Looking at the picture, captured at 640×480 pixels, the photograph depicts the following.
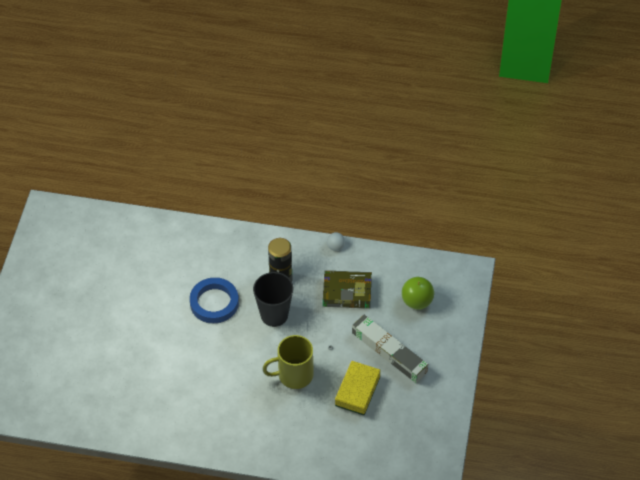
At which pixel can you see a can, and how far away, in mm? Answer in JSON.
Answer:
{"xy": [280, 257], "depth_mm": 3728}

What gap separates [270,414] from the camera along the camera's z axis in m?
3.640

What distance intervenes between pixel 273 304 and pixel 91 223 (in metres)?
0.542

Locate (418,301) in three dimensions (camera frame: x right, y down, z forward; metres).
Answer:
(0.221, 0.138, 3.751)

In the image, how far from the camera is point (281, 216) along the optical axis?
191.21 inches

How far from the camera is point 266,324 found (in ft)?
12.379

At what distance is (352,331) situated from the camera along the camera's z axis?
3.753 m

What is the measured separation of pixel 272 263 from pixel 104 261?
41.2cm

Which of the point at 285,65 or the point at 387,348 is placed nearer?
the point at 387,348

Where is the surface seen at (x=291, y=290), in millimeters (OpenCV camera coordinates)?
(-63, 112, 3714)

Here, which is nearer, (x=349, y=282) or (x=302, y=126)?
(x=349, y=282)

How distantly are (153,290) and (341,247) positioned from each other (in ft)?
1.458

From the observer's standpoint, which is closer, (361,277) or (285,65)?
(361,277)

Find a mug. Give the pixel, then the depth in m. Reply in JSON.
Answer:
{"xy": [293, 362], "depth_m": 3.712}

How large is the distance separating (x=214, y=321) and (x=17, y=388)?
460mm

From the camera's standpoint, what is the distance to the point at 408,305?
3.771 meters

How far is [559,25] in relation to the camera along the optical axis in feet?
17.370

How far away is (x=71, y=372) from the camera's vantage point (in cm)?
370.4

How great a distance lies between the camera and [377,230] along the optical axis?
4.826m
